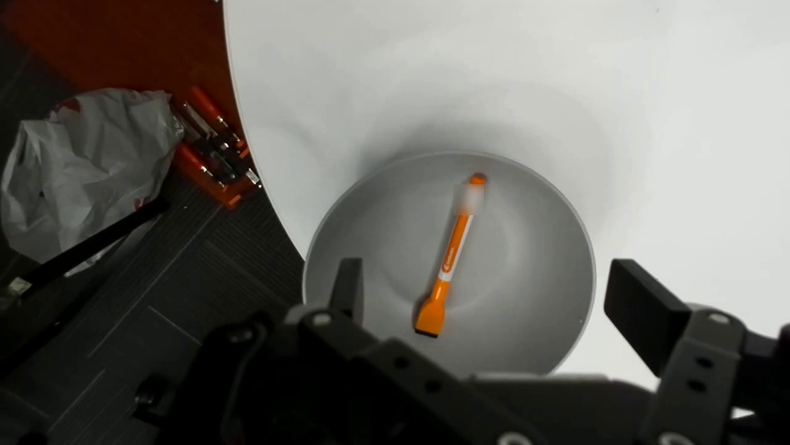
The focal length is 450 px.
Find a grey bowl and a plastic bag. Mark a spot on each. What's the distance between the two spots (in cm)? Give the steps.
Grey bowl: pixel (519, 298), depth: about 31.9 cm
Plastic bag: pixel (91, 155), depth: about 80.5 cm
Offset in the image plane: about 65.4 cm
Depth offset = 80.5 - 31.9 = 48.6 cm
Straight-line distance = sqrt(offset in the image plane^2 + depth offset^2) = sqrt(65.4^2 + 48.6^2) = 81.5 cm
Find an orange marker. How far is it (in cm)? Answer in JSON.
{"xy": [429, 323], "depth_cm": 32.7}
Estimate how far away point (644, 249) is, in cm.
33.2
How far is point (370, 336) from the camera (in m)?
0.105
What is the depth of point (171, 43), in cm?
97.4
